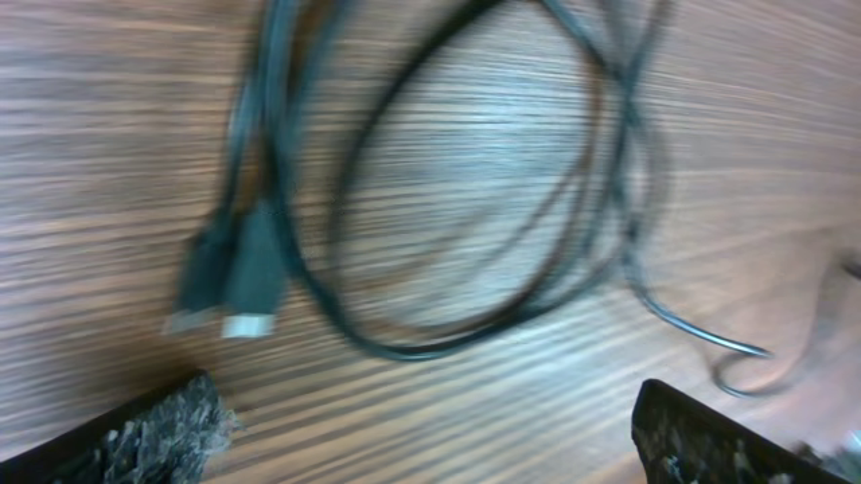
- In the robot's wrist image, does the tool tip move up or down to aim at the small plug at pixel column 256, row 287?
- Up
- Project the fingertip-to-small plug at pixel column 256, row 287 vector onto the approach axis: how long is it (centimeters)?
- Around 1.3 cm
- How big is the sideways gap from the hand to the small plug at pixel column 256, row 287, and which way (centimeters)?
- Left 3.8 cm
